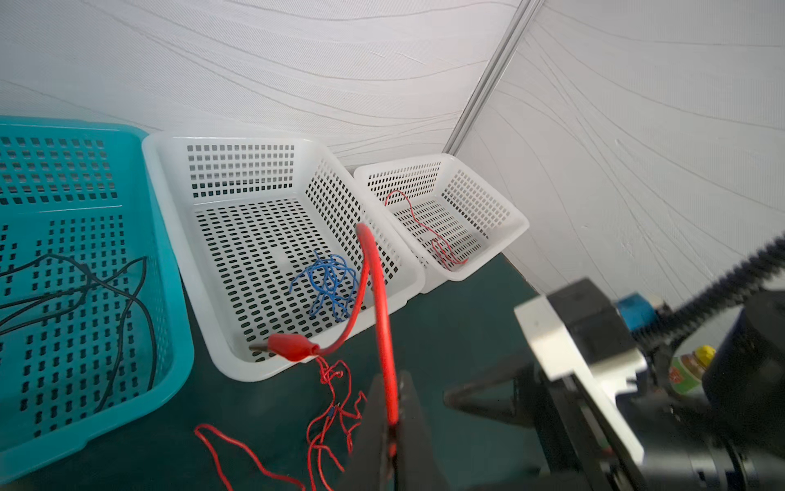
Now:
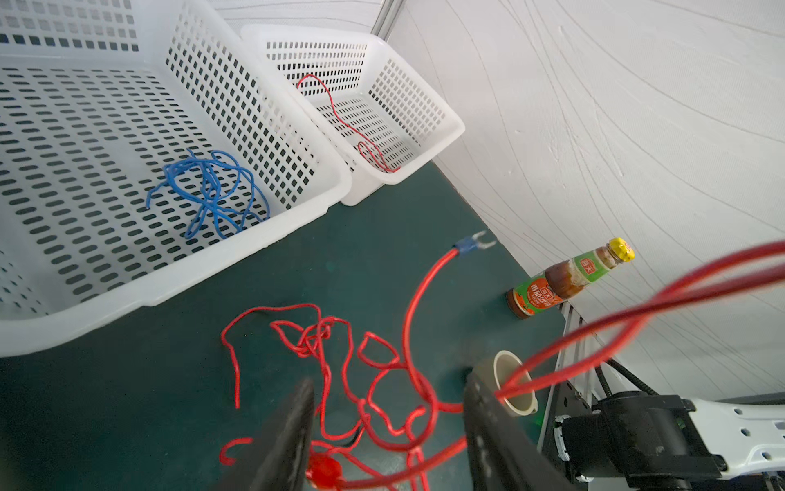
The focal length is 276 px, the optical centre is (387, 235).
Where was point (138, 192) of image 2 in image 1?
[285, 281]
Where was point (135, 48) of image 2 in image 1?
[290, 185]
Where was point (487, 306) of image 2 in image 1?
hidden
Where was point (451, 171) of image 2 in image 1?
[519, 259]
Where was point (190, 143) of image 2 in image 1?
[315, 246]
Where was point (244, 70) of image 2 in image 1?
[355, 199]
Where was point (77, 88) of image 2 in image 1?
[259, 215]
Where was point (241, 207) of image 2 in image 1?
[346, 296]
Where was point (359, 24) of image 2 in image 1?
[435, 143]
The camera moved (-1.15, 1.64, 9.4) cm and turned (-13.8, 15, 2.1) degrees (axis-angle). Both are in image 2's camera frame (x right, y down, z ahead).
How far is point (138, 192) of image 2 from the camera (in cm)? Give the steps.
Match in image 1: (285, 281)
Lens distortion: small
Corrected for the turn = (285, 281) rotated by (13.8, -15, -2.1) degrees = (195, 221)
Disparity in x = 195 - 138 = 57 px
Pixels from centre = 195 - 387 = -192 px
Depth = (focal length * move right - pixels from centre * move ahead) / disparity = (276 * (-1.15) - (-192) * 9.4) / 57 = (-317.4 - (-1804.8)) / 57 = 1487.4 / 57 = 26.1 cm
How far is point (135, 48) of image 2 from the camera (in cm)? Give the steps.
Match in image 1: (290, 185)
Lens distortion: small, but non-square pixels can throw off triangulation
Depth by eye ≈ 33.4 cm
